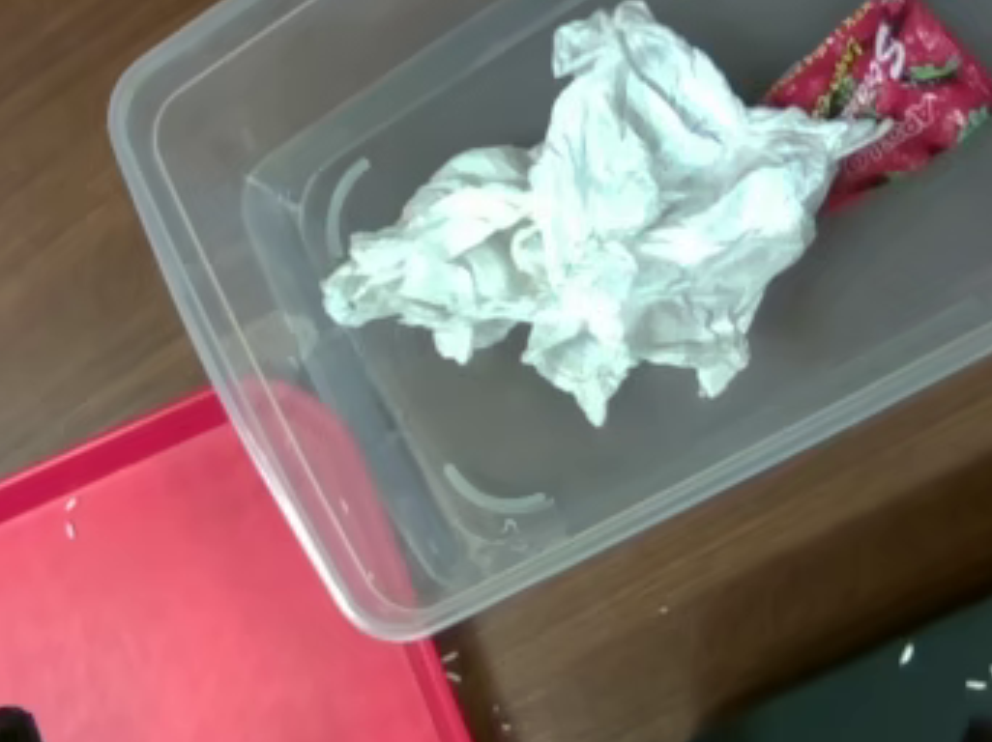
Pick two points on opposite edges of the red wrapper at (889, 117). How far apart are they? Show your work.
Physical size ~ 5.2 cm
Edges: (827, 39), (925, 162)
Apparent size = sqrt((925 - 827)**2 + (162 - 39)**2) = 157 px
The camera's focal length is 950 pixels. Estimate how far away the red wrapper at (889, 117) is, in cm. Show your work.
Distance = focal length * physical size / apparent size = 950 * 5.2 / 157 = 31.5 cm
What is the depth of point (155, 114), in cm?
27.4
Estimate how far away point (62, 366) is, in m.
0.389
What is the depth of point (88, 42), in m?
0.389
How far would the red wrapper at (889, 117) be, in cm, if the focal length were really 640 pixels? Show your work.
Distance = focal length * physical size / apparent size = 640 * 5.2 / 157 = 21.2 cm
